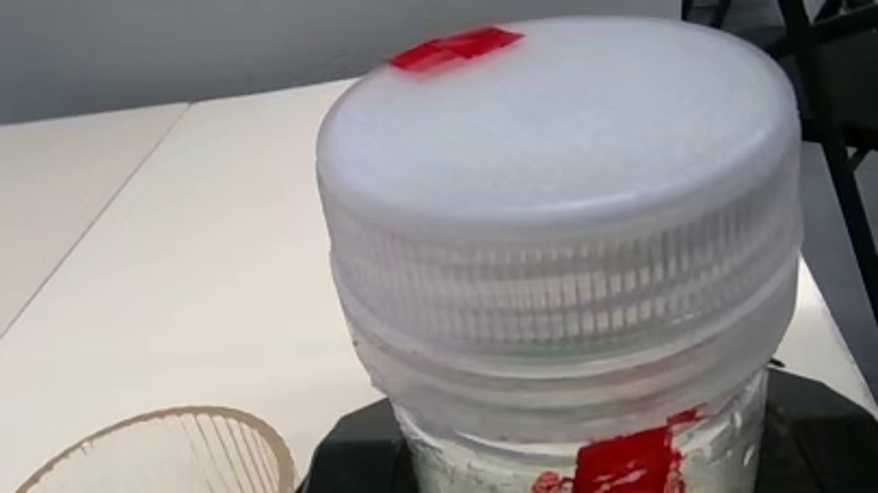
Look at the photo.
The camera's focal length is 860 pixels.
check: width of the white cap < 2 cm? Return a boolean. false
